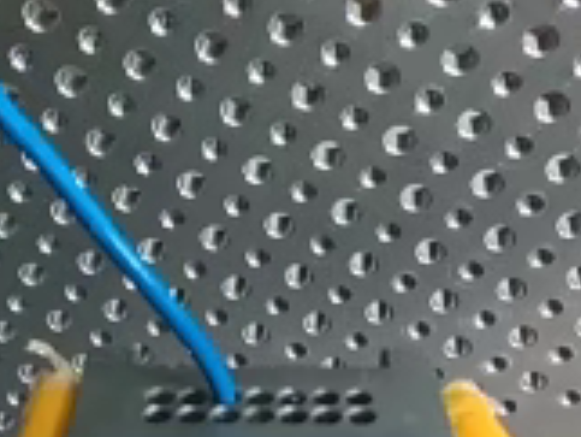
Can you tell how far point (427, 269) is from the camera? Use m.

It's 0.323 m away.

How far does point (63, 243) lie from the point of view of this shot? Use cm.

Somewhere near 32.5 cm.

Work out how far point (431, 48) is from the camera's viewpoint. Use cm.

Maybe 27.9 cm.

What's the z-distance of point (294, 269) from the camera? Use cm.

About 33.0 cm from the camera.

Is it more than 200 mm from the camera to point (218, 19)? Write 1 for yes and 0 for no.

1

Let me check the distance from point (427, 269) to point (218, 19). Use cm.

Somewhere around 9.9 cm.

